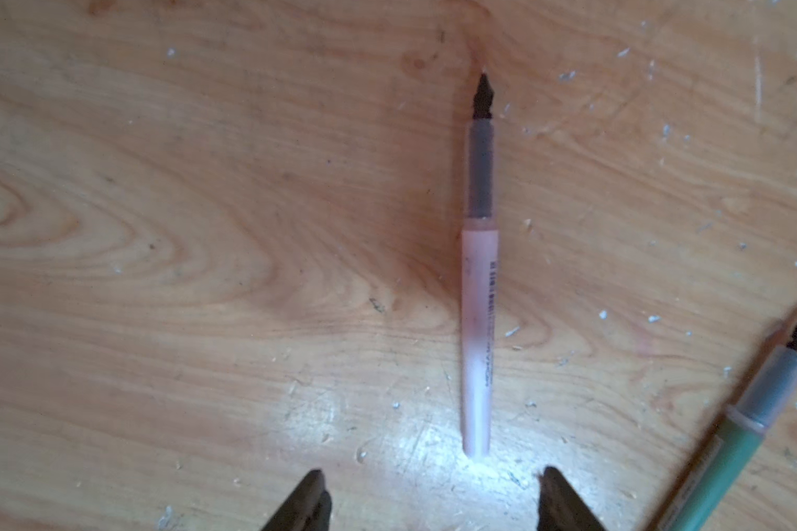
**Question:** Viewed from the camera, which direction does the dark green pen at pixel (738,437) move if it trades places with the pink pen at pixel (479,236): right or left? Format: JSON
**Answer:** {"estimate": "left"}

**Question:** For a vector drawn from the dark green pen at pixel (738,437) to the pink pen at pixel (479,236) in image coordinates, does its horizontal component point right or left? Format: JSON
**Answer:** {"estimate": "left"}

